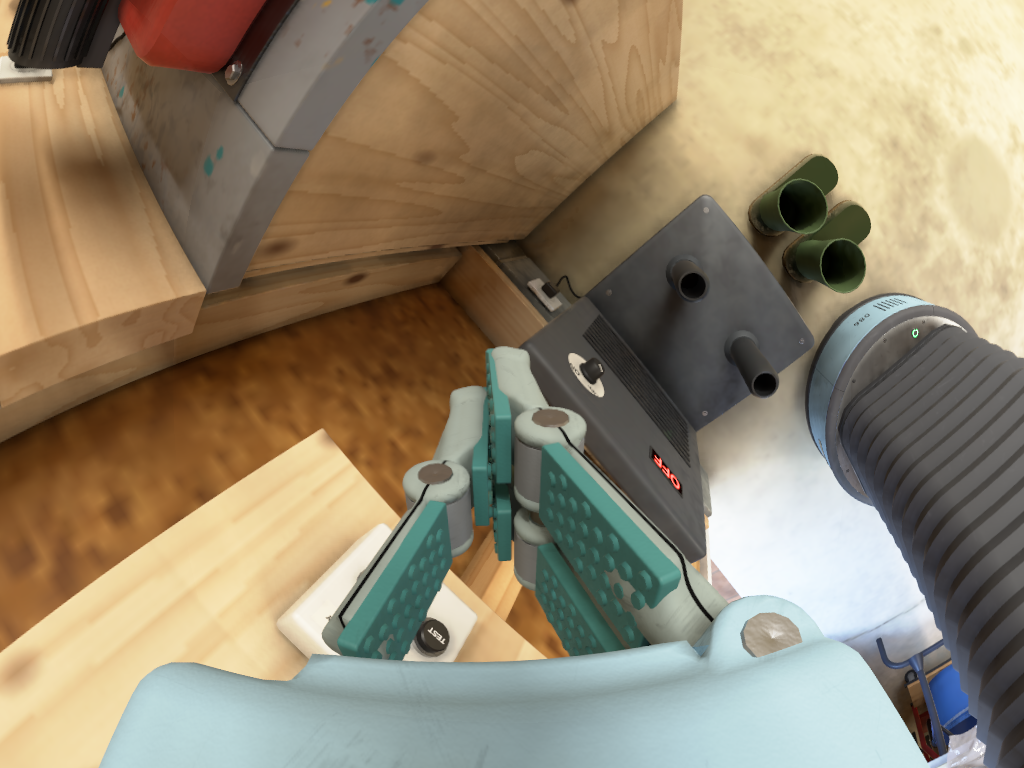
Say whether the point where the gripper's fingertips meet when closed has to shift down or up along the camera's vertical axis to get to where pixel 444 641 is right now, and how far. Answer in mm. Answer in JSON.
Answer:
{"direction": "down", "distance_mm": 163}

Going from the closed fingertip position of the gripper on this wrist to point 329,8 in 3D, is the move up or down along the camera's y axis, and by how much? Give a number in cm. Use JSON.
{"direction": "up", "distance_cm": 25.9}

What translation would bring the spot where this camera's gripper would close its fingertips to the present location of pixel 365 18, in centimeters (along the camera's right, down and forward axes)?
(-8.3, -23.9, 5.7)

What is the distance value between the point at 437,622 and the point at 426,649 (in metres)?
0.02

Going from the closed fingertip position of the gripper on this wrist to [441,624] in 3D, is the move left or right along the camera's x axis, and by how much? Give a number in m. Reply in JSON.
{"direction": "left", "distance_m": 0.043}

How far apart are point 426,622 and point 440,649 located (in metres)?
0.02

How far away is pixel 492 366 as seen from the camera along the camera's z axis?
12.0cm

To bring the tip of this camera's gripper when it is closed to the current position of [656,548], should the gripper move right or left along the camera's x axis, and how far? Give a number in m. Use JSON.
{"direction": "right", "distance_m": 0.026}

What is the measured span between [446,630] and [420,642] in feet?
0.07

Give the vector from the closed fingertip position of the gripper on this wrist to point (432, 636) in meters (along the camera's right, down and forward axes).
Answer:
(-0.048, 0.157, 0.127)

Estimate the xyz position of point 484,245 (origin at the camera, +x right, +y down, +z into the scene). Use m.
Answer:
(-0.062, -0.310, 0.931)

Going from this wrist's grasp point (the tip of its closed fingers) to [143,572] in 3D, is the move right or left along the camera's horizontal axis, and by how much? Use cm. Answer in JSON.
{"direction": "left", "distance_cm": 22.5}

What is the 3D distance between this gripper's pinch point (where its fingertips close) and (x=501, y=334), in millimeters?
828

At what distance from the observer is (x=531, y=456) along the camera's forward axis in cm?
8.5

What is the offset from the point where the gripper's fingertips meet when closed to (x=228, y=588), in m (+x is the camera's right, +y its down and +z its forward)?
(-0.183, 0.122, 0.093)

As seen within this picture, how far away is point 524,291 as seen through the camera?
3.074 feet

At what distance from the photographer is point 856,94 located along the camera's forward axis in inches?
25.96

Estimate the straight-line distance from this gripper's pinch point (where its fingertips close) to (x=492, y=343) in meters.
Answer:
0.84

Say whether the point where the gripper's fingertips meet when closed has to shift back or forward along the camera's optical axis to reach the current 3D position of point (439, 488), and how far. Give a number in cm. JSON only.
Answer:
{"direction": "back", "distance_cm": 4.2}

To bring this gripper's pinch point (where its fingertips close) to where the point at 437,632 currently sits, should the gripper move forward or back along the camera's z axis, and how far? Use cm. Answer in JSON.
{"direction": "forward", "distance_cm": 13.1}
